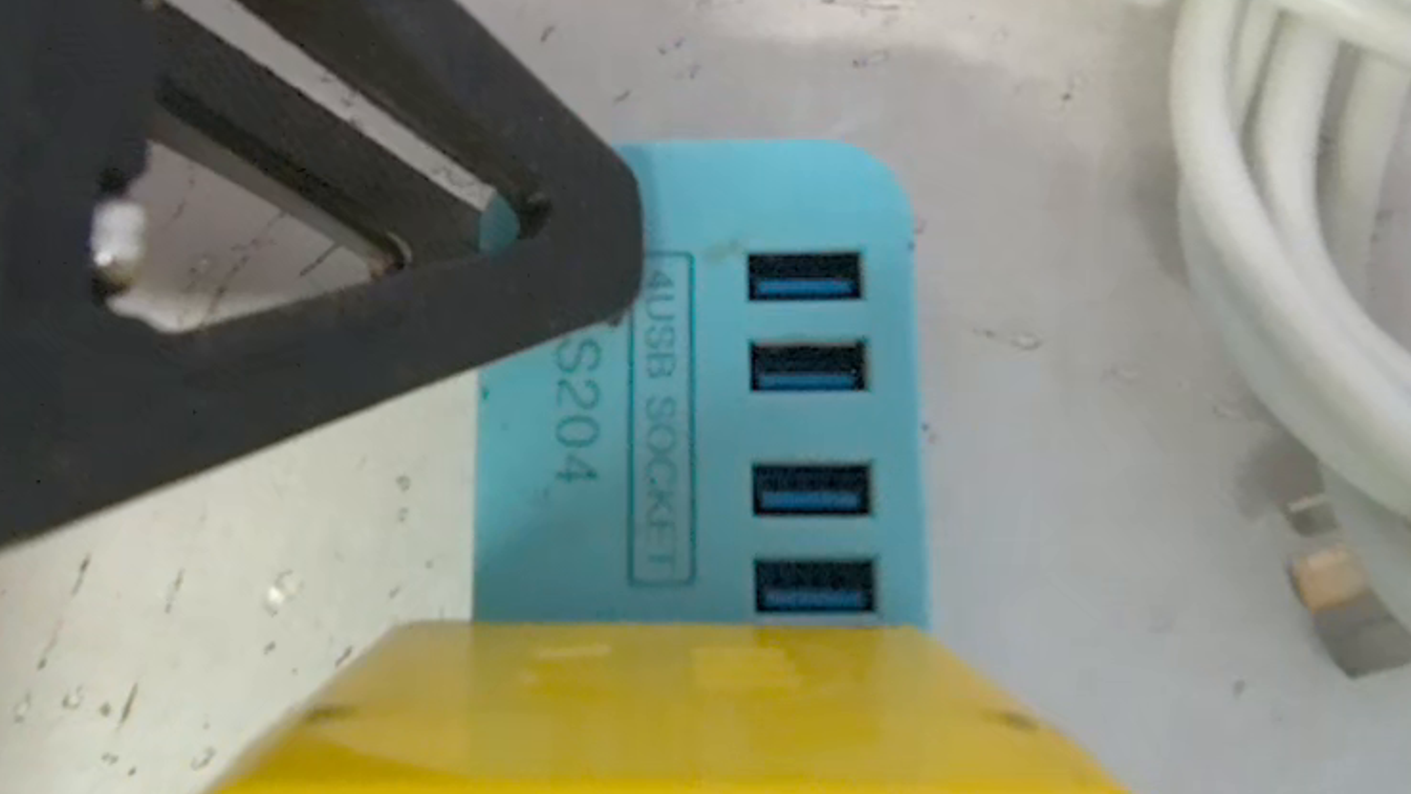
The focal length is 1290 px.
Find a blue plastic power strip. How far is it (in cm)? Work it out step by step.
Pixel: (704, 441)
Edge pixels: (480, 383), (916, 383)
Size in pixels = 916 − 480 = 436 px
Real size ≈ 4.8 cm
Depth = focal length × real size ÷ size in pixels = 1290 × 4.8 ÷ 436 = 14.2 cm
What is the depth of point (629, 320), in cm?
14.2
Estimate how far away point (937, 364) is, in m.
0.173
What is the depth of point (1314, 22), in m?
0.158
